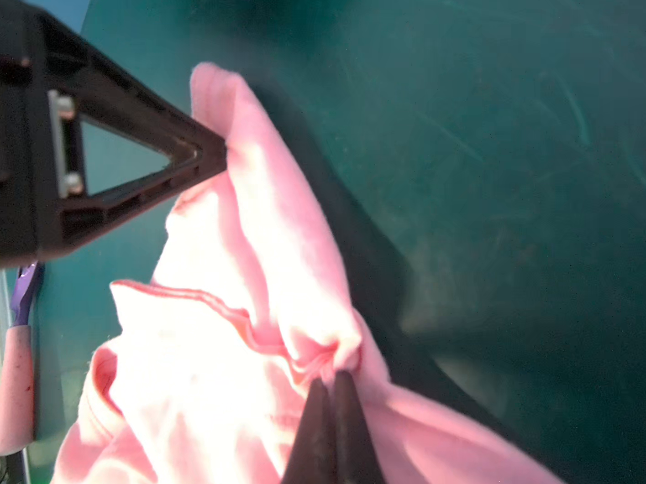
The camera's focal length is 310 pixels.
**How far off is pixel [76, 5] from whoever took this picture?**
27.4cm

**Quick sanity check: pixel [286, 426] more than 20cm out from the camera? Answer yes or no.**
no

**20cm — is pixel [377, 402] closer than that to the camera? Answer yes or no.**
yes

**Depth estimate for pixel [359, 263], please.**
10.8cm

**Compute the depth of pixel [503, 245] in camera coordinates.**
8.3cm

